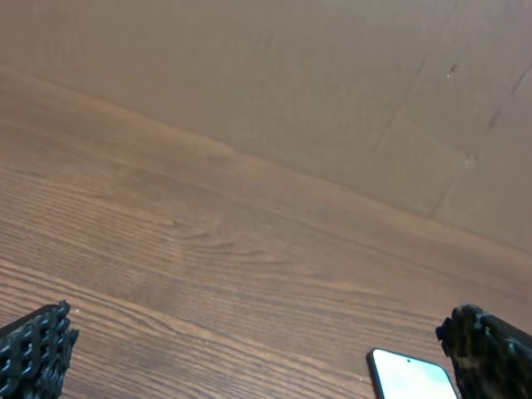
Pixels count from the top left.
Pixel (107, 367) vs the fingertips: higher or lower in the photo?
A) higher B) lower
B

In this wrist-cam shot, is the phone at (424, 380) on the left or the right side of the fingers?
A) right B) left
A

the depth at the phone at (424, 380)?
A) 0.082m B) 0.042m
A

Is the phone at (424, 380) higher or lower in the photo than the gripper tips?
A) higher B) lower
B

